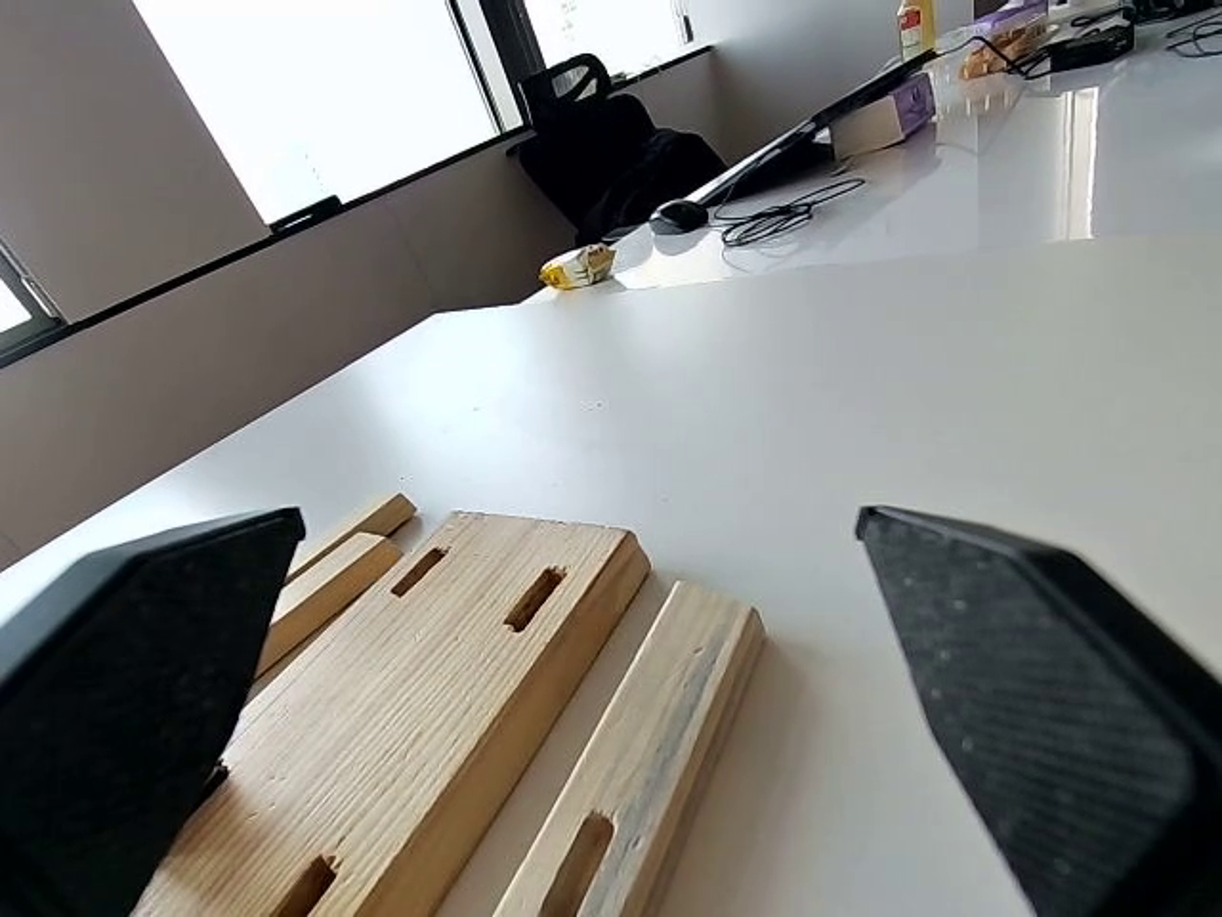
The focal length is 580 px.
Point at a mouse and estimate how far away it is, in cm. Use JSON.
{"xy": [676, 218], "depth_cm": 82.3}
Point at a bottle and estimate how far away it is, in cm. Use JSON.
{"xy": [919, 33], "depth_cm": 116.1}
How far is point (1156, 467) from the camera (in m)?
0.23
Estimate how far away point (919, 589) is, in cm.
7.6
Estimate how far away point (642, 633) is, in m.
0.25
